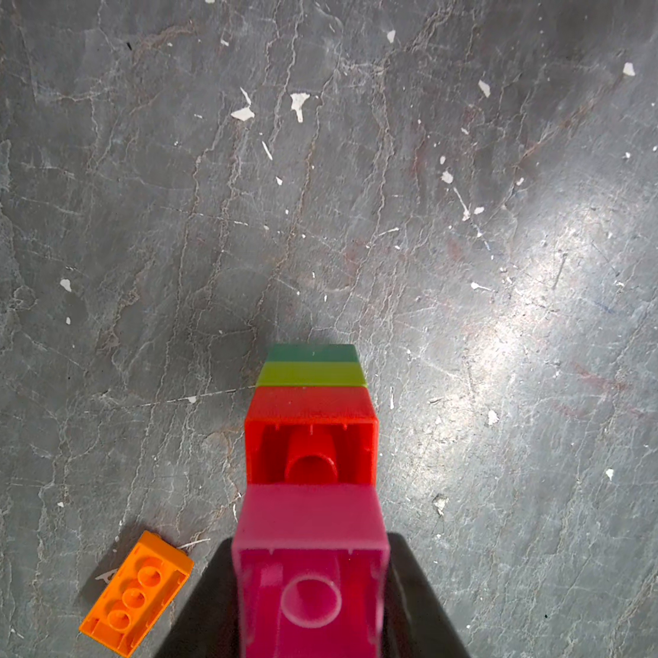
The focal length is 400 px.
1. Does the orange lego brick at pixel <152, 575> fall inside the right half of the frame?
no
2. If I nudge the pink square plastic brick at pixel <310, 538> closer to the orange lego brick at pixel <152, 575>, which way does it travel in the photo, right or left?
left
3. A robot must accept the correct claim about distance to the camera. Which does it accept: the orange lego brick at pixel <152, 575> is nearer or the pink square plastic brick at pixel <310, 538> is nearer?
the pink square plastic brick is nearer
